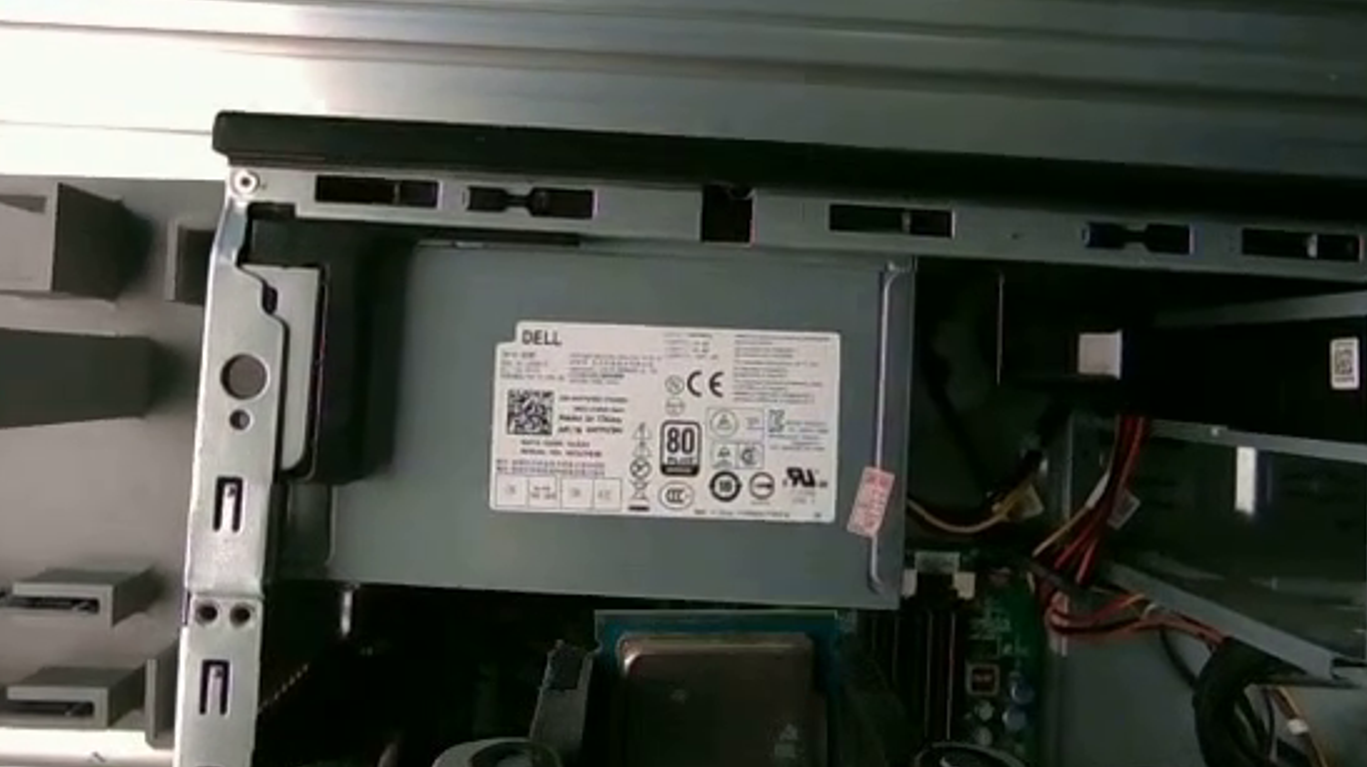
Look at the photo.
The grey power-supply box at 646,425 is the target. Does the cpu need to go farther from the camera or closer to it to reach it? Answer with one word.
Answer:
farther
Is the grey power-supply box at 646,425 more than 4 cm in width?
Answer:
yes
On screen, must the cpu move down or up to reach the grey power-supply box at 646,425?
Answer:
up
